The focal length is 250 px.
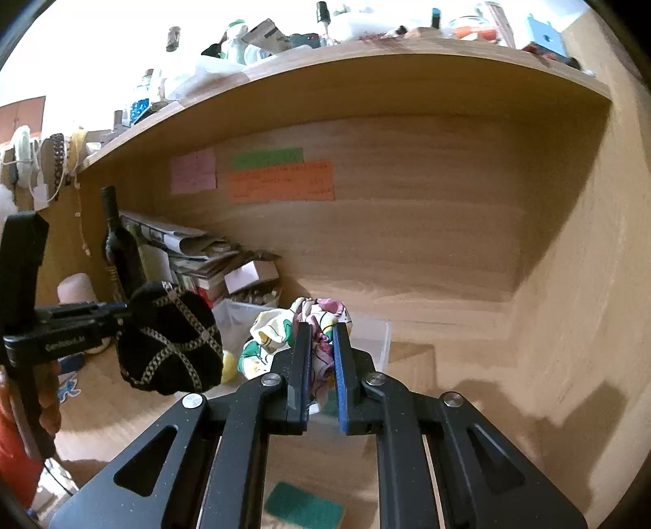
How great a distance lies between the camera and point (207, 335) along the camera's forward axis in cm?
20.3

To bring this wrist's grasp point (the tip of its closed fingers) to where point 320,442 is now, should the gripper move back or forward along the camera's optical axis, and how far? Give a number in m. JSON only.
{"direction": "forward", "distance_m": 0.090}

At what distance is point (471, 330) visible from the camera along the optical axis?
1.215ft

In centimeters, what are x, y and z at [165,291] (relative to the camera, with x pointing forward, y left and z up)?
(18.9, 13.2, -2.1)

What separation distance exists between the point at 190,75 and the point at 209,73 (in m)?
0.018

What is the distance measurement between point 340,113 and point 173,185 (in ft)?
1.336

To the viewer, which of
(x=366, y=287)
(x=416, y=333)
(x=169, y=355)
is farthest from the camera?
(x=366, y=287)

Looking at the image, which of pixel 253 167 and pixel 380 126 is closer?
pixel 380 126

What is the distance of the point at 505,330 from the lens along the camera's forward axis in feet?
1.110

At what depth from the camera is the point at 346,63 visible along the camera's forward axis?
0.135 metres

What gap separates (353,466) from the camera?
18.9 centimetres

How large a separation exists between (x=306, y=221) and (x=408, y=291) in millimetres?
210

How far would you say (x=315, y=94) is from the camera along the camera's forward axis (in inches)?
8.24

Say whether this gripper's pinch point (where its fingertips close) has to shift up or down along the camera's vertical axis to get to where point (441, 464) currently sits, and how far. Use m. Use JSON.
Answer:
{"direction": "down", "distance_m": 0.019}

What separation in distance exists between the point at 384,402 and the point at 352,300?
380 millimetres

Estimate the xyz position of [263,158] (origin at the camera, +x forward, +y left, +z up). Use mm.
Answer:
(399, 93, 191)

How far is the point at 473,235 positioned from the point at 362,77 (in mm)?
288

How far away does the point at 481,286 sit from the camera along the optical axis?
35.3 cm

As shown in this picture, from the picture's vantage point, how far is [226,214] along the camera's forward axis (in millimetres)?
467

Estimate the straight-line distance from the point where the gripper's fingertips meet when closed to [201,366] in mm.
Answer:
130

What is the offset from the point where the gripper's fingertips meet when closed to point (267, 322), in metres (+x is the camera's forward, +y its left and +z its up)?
(0.010, 0.029, 0.005)

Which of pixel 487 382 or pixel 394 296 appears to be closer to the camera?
pixel 487 382

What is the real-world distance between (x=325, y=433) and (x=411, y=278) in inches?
10.80

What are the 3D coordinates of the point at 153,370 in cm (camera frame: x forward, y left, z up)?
(15.7, 13.1, -8.2)

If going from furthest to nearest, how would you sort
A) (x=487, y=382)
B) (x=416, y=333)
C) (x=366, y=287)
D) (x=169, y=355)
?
(x=366, y=287) > (x=416, y=333) > (x=487, y=382) > (x=169, y=355)

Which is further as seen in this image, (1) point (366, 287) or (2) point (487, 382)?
(1) point (366, 287)

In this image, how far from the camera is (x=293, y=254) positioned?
1.477ft
